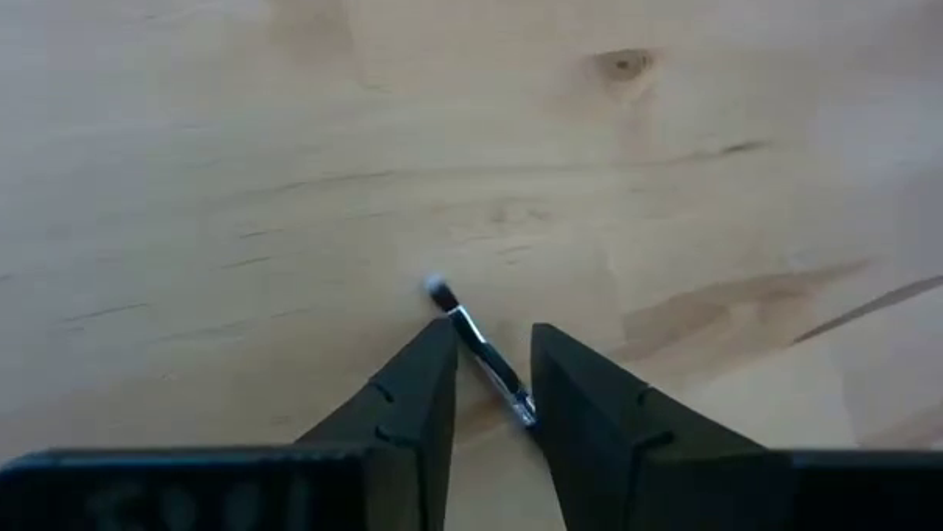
Give the end-effector-frame move to the thin dark stick, all three parts. Answer in millimeters. Count left and up and forward as positive.
=> [+4, -1, +1]
